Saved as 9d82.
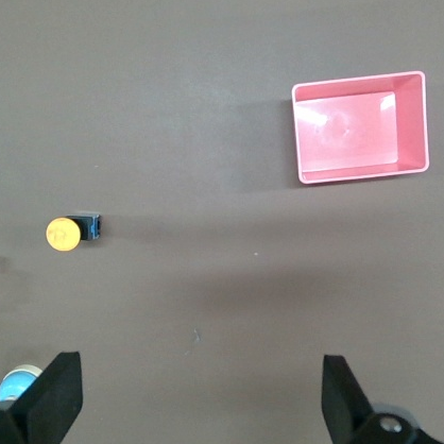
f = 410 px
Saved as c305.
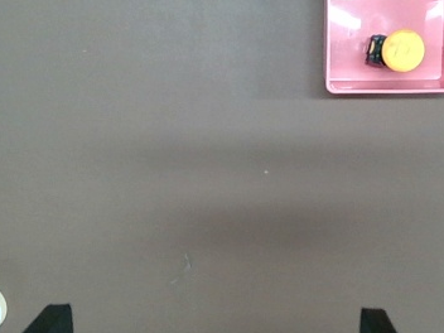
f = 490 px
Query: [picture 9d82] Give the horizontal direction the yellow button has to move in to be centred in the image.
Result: Right.
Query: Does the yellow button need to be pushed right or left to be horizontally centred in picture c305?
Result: Left.
